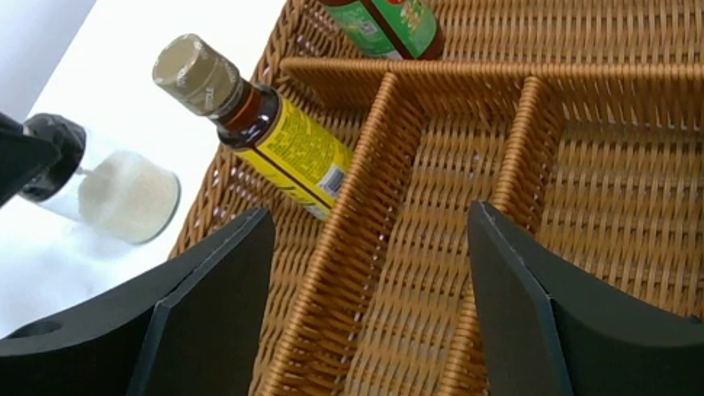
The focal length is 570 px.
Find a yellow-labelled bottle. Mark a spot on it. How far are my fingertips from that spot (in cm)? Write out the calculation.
Where the fingertips would meet: at (369, 216), depth ≈ 14.9 cm
Yellow-labelled bottle: at (267, 131), depth ≈ 27.4 cm
Forward = object depth − fingertip depth = 27.4 − 14.9 = 12.5 cm
Right of the fingertips ≈ -5.3 cm
Down from the fingertips ≈ -2.5 cm
Total distance = √(forward² + right² + down²) = √(12.5² + (-5.3)² + (-2.5)²) = 13.8 cm
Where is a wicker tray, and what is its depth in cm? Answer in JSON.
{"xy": [607, 97], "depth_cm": 27.3}
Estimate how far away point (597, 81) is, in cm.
26.4
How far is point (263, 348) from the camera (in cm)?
33.7
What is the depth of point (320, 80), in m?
0.37
